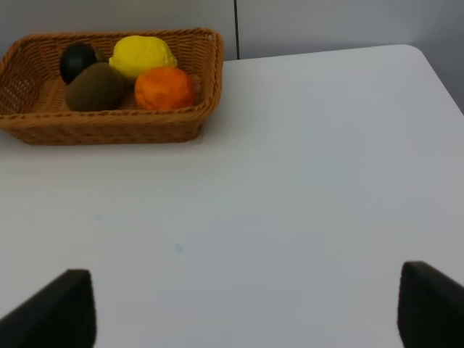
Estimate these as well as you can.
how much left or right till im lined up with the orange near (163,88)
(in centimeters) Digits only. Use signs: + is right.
-7.2

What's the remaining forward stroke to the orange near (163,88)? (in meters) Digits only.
0.422

